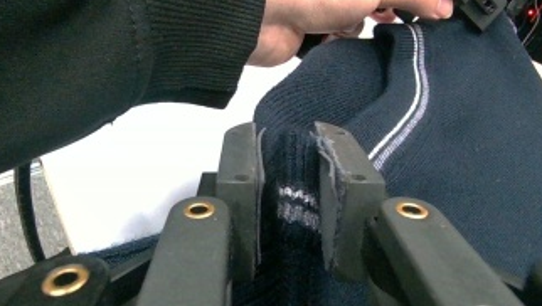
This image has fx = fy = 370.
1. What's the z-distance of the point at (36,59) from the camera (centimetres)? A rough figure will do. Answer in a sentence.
The point at (36,59) lies at roughly 10 cm from the camera.
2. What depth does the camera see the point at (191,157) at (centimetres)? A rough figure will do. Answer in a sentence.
The point at (191,157) appears at a camera distance of 27 cm.
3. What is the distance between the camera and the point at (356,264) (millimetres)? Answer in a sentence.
The point at (356,264) is at a depth of 84 mm.
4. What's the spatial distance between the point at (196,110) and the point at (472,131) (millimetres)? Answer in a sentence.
The actual distance between the point at (196,110) and the point at (472,131) is close to 205 mm.
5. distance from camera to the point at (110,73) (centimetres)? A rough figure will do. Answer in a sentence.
The point at (110,73) sits 12 cm from the camera.
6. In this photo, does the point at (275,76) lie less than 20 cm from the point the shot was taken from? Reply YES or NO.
NO
